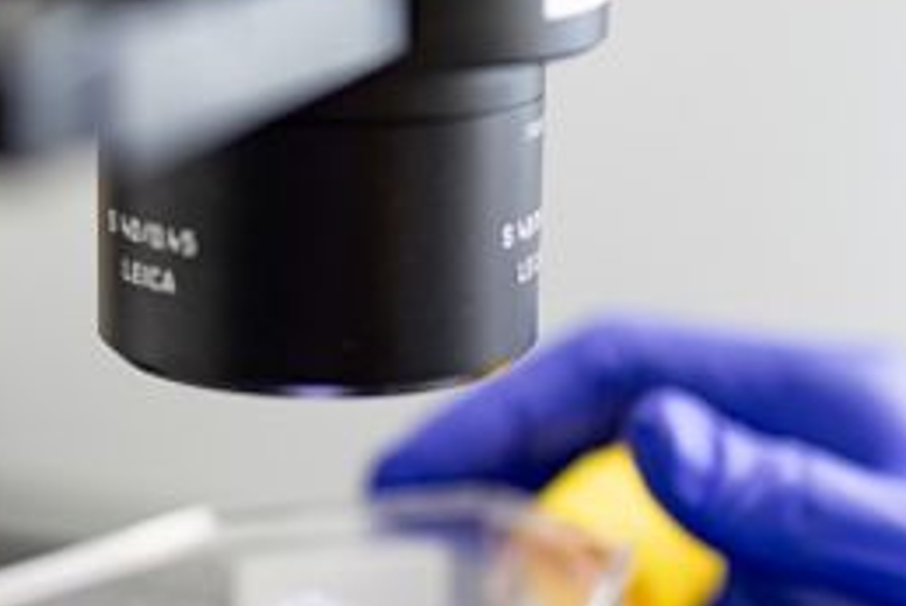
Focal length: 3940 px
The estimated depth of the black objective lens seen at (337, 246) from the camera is 51 cm.
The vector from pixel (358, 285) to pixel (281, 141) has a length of 2 cm.
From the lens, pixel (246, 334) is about 51 cm away.
